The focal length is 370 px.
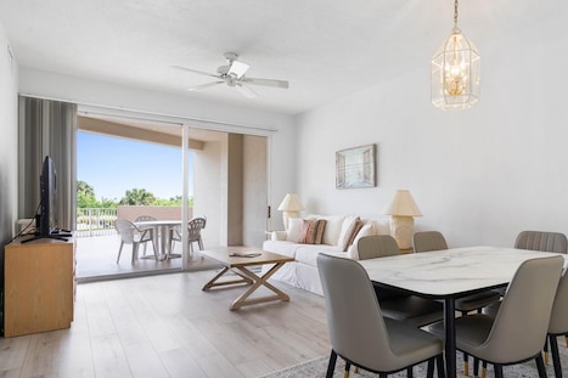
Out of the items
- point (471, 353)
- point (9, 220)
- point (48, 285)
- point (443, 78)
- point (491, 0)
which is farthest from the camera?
point (9, 220)

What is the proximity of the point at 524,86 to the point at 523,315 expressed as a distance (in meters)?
2.68

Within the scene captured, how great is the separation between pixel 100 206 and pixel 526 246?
5.71m

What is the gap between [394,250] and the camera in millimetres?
2659

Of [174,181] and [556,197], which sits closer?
[556,197]

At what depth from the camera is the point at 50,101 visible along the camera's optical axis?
5.13 m

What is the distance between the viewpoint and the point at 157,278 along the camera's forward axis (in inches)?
213

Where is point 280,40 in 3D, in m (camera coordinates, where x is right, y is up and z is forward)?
(-0.02, 1.46, 3.82)

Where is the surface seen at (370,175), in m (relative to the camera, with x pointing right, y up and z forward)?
(1.22, 0.18, 5.15)

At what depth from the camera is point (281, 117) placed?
688cm

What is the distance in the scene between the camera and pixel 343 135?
5.74 m

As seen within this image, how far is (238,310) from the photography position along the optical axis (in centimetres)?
380

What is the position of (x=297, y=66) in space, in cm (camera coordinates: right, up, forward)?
(18, 144, 450)

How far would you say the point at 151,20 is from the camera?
3528mm

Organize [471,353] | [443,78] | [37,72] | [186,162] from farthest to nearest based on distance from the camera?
[186,162] → [37,72] → [443,78] → [471,353]

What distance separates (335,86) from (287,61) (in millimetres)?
1112

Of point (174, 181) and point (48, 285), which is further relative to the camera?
point (174, 181)

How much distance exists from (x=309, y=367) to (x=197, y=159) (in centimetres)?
453

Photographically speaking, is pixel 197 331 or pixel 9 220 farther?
pixel 9 220

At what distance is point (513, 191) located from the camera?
337 cm

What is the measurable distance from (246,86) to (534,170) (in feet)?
10.1

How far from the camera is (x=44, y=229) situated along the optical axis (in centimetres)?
361

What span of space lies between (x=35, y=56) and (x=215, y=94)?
7.01 feet
